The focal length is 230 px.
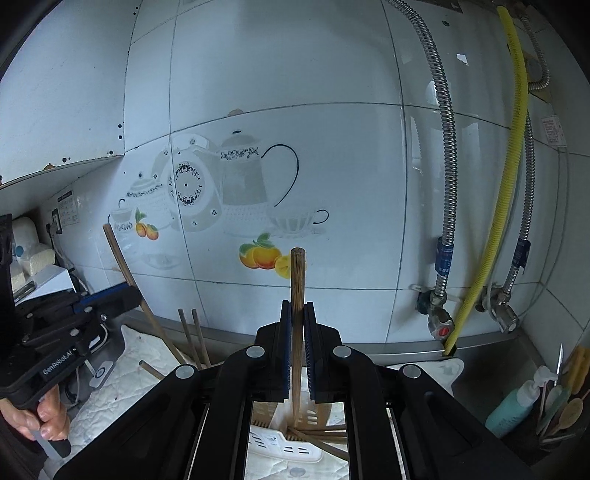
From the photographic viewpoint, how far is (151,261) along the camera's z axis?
38.3 centimetres

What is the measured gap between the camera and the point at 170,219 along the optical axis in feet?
1.10

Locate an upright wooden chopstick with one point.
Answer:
(297, 280)

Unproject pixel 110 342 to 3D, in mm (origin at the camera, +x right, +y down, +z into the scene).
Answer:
(-567, 283, 488)

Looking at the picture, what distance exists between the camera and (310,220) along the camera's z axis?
11.56 inches

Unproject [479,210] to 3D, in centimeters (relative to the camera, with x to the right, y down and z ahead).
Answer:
(25.8, -5.7, 23.4)

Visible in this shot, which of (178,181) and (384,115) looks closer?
(384,115)

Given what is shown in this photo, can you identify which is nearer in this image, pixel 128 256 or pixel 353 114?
pixel 353 114

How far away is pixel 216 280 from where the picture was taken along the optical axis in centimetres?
36.2

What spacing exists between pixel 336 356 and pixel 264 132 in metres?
0.27

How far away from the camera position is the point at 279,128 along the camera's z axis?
0.837ft

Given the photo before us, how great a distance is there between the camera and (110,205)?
35.7 cm

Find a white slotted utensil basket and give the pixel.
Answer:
(284, 449)

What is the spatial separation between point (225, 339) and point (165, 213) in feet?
0.82

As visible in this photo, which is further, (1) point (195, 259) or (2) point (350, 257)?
(1) point (195, 259)

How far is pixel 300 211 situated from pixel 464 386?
1.577ft

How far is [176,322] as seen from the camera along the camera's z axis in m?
0.43

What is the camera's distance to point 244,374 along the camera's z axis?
6.5 centimetres

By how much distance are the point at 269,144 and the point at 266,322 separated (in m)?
0.28
